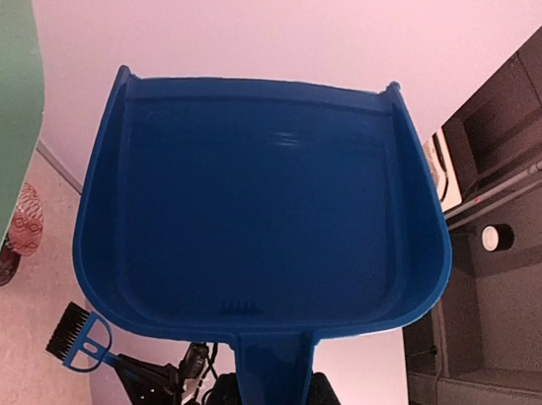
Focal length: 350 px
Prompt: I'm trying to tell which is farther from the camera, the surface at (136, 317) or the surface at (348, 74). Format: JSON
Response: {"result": "surface at (348, 74)"}

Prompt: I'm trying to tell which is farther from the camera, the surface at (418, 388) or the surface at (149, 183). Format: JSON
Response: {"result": "surface at (418, 388)"}

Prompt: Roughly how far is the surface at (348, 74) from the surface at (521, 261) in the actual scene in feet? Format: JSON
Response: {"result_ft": 9.9}

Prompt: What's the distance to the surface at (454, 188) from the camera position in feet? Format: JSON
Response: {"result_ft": 8.0}

